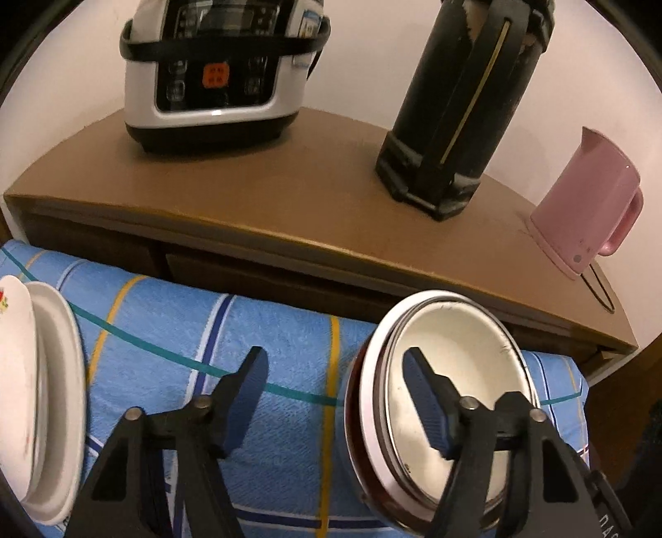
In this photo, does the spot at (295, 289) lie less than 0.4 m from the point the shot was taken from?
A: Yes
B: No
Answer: A
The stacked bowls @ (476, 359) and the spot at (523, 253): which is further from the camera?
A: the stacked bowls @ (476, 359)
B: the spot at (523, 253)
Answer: B
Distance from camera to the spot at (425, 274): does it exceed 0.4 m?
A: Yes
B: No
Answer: B
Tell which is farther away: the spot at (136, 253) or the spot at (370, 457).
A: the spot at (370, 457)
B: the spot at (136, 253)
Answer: B
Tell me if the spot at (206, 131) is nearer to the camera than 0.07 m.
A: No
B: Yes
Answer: A
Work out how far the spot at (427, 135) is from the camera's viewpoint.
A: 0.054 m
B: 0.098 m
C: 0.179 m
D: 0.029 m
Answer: C
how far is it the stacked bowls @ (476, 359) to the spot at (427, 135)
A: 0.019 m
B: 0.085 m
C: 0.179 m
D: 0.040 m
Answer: C
